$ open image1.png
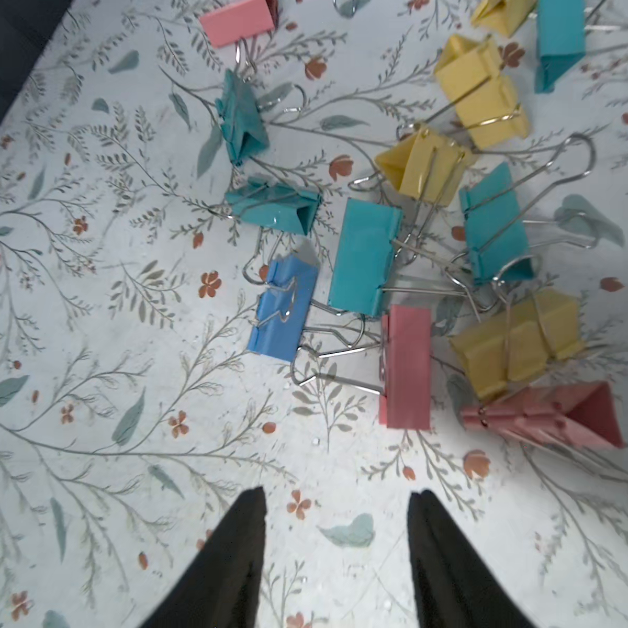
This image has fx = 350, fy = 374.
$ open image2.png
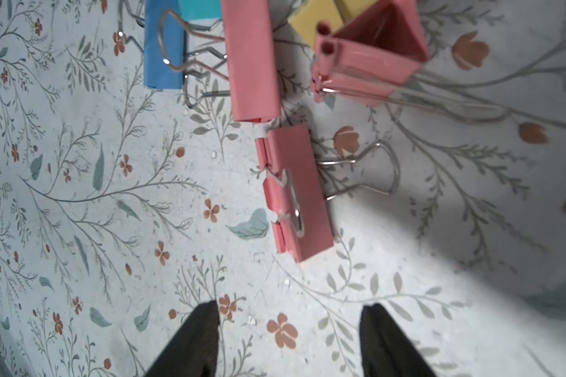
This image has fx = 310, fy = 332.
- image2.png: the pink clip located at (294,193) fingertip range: 4.4 centimeters
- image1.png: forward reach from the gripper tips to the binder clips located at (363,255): 10.5 centimeters
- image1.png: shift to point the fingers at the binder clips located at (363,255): 1.0 centimeters to the right; 3.1 centimeters up
